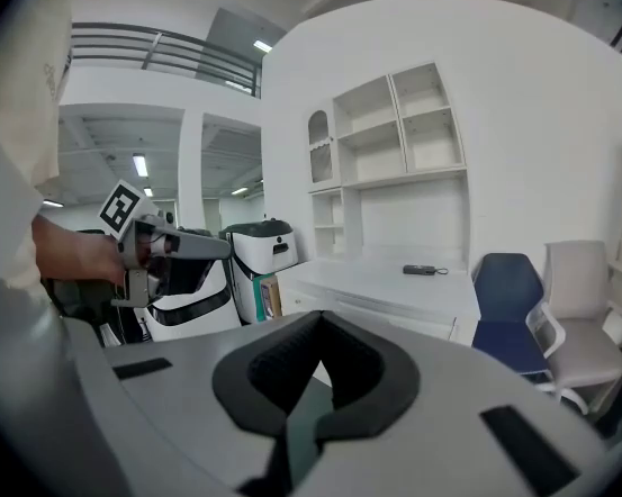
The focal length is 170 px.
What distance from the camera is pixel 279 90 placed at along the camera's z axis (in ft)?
5.096

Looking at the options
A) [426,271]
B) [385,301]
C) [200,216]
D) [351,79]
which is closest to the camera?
[385,301]

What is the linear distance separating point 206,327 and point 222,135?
109.77 inches

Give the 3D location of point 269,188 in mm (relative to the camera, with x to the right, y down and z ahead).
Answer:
(-515, -725, 1966)

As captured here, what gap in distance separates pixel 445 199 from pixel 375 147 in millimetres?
600

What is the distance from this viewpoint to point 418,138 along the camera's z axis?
2.667 feet

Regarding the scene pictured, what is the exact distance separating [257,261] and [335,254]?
0.622m

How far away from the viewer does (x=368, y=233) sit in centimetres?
122.0

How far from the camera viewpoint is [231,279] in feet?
4.803

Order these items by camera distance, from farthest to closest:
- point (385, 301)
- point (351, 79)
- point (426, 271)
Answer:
point (351, 79) > point (426, 271) > point (385, 301)

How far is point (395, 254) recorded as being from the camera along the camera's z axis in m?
1.099

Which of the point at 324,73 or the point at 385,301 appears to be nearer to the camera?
the point at 385,301

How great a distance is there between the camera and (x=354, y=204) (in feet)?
3.757

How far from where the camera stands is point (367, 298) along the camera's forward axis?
2.125 feet

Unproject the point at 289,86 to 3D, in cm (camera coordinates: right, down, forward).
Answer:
(-28.0, -182.5, 143.0)

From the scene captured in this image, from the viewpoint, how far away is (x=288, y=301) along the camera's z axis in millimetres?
1042

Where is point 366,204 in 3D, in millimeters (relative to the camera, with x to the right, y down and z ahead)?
(407, -327, 1183)

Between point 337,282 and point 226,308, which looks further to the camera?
point 226,308

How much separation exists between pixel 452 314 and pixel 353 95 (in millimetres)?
1329

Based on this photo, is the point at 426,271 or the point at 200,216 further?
the point at 200,216

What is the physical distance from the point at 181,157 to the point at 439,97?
225.9cm

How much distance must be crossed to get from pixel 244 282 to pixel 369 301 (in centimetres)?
102.5

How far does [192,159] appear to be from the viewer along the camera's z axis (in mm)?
1455
